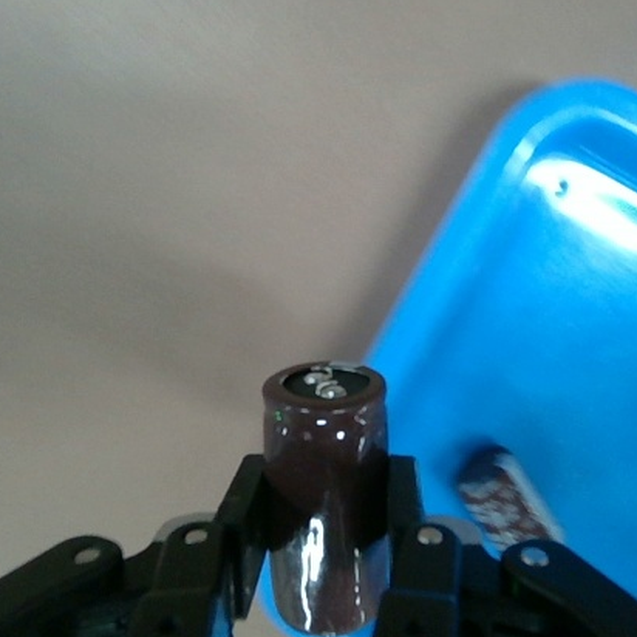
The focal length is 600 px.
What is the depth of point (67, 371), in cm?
27.0
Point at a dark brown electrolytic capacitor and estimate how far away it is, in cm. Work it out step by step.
Location: (323, 408)
Edge pixels: (273, 499), (386, 497)
Apparent size = √((386 − 273)² + (499 − 497)²) = 113 px
Real size ≈ 2.7 cm
Depth = focal length × real size ÷ apparent size = 600 × 2.7 ÷ 113 = 14.3 cm
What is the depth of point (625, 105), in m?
0.212
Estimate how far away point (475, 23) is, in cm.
23.8
